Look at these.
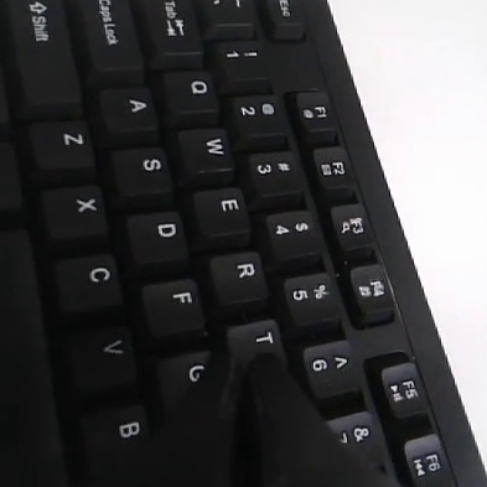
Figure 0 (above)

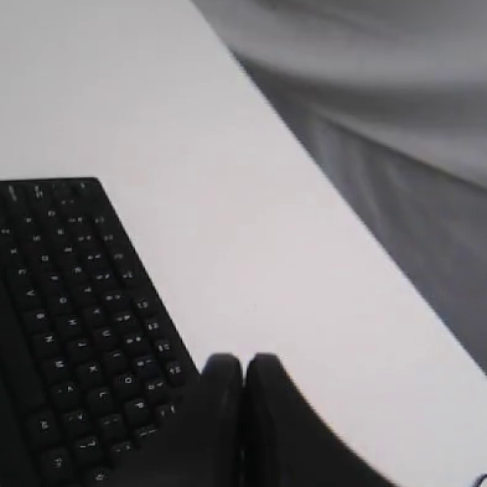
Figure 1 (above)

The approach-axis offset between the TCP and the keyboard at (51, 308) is 276 mm.
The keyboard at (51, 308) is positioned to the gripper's left.
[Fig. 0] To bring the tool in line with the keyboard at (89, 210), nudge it left.
